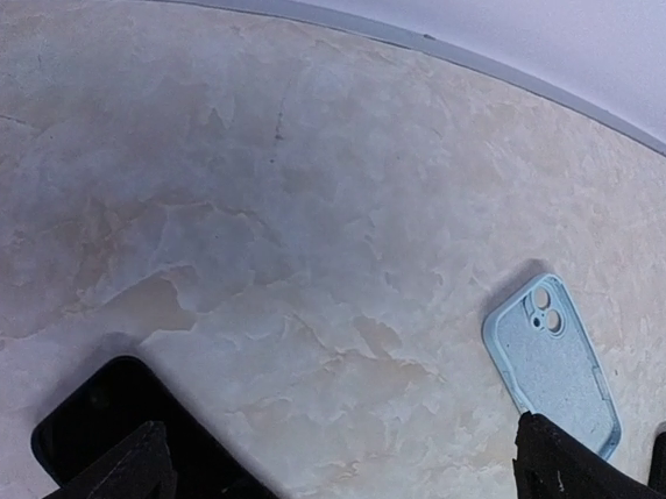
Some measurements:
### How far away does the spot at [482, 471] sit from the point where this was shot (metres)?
roughly 0.204 metres

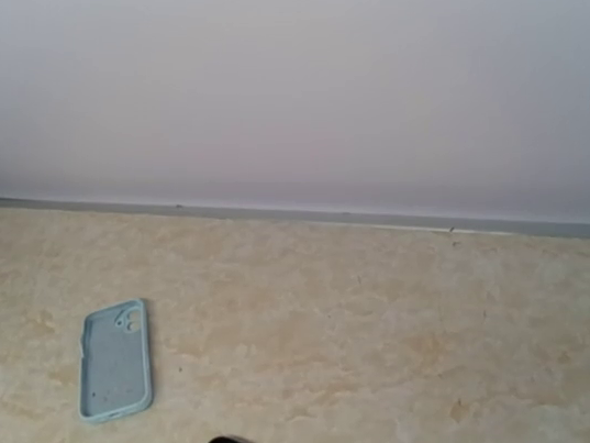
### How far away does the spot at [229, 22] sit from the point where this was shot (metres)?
roughly 0.582 metres

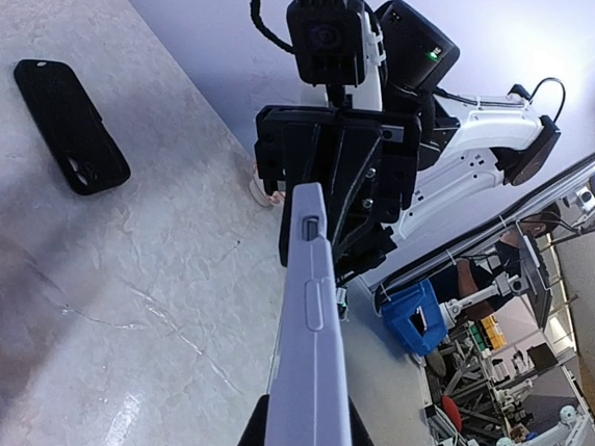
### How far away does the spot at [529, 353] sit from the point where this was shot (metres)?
roughly 3.194 metres

